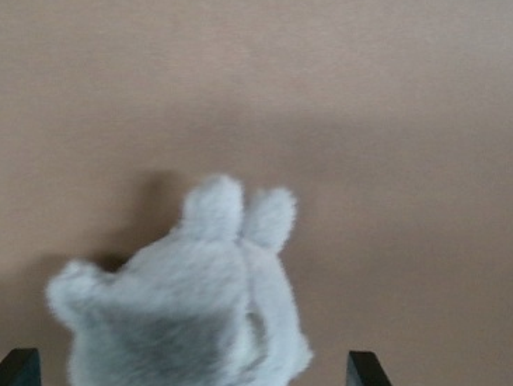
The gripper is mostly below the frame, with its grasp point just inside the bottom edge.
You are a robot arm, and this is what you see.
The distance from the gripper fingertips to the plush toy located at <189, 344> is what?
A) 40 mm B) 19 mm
B) 19 mm
